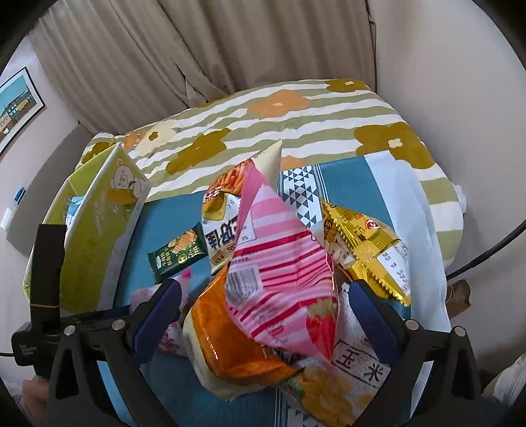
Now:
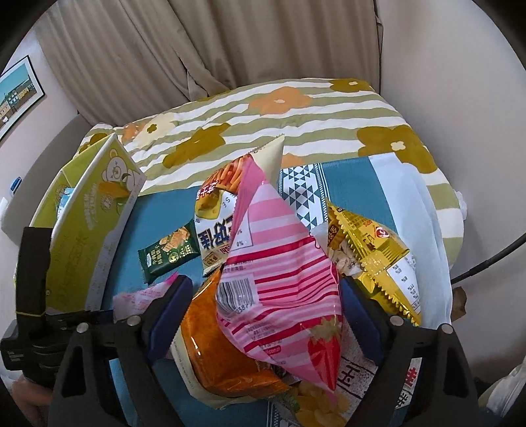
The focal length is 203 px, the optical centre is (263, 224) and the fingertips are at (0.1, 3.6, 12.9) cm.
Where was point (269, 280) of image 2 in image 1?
[271, 269]
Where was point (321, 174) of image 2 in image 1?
[319, 175]
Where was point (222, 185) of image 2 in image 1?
[227, 189]
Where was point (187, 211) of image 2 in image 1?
[194, 214]
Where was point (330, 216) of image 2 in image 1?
[324, 212]
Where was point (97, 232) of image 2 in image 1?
[107, 237]
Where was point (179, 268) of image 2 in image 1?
[188, 268]
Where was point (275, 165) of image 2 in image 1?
[274, 169]
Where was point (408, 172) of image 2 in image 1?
[402, 169]
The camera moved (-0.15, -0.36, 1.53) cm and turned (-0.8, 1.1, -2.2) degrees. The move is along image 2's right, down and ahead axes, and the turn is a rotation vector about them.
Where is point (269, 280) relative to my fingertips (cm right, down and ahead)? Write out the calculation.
Match in image 1: (271, 269)
Lens distortion: small
Without the rotation = (271, 269) rotated by (0.8, -1.1, 2.2) degrees = (265, 266)
Disparity in y = 266 - 280 = -14 px
Pixels from centre = 266 - 224 = 42 px
Depth = (focal length × move down - pixels from centre × move ahead) / disparity = (203 × (-0.36) - 42 × 1.53) / (-14) = (-73.08 - 64.26) / (-14) = -137.34 / (-14) = 9.8 cm
Right of the camera = (x - centre x) × depth / focal length = (269 - 263) × 9.8 / 203 = 0.3 cm
Down from the camera = (y - centre y) × depth / focal length = (280 - 224) × 9.8 / 203 = 2.7 cm
From the fingertips = (right, down, depth) - fingertips = (0.3, 2.7, 9.8) - (0.1, 3.6, 12.9) = (0.2, -0.9, -3.1) cm
Is that point where the fingertips would close? maybe
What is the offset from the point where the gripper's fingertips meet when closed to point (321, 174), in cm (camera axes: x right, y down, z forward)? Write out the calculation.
Match in image 1: (319, 175)
Lens distortion: small
Without the rotation = (319, 175) rotated by (0.8, -1.1, 2.2) degrees = (317, 174)
Disparity in x = 317 - 321 = -4 px, too small to triangulate
Depth ≈ 26.2 cm
Right of the camera ≈ 7.9 cm
Down from the camera ≈ -6.7 cm
From the fingertips = (right, down, depth) - fingertips = (7.9, -6.7, 26.2) - (0.1, 3.6, 12.9) = (7.8, -10.3, 13.3) cm
Is that point where the fingertips would close? no
